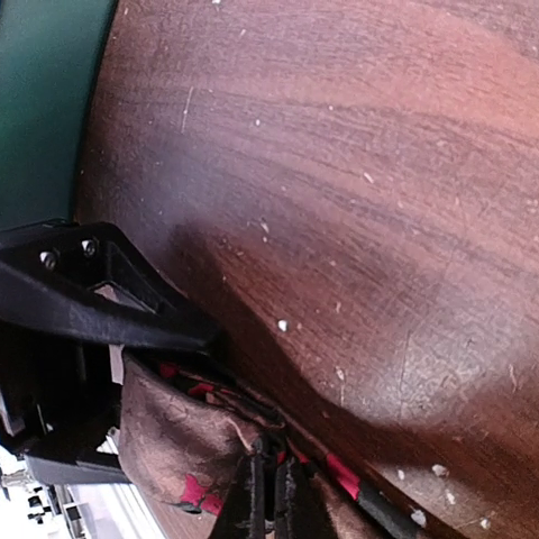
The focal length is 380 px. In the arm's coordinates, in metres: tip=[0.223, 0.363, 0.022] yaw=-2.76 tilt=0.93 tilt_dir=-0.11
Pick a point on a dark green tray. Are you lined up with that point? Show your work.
Dark green tray: pixel (46, 47)
Spot straight below the gripper: (300, 458)
Offset right in the picture ≈ -0.173 m
Offset up in the picture ≈ 0.202 m
Picture right, in the arm's axes = (cos(yaw), sin(yaw)) = (cos(-2.76), sin(-2.76)) = (-0.928, -0.372)
Picture up, in the arm's axes = (-sin(yaw), cos(yaw)) = (0.372, -0.928)
Move = offset right × picture right + offset up × picture up = -0.173 × (-0.928, -0.372) + 0.202 × (0.372, -0.928) = (0.236, -0.123) m
Target = tip + move = (0.223, 0.363) + (0.236, -0.123) = (0.459, 0.240) m
Distance to move = √(0.236² + (-0.123)²) = 0.266 m
Lined up (within 0.02 m)? 0.266 ≥ 0.02, so no
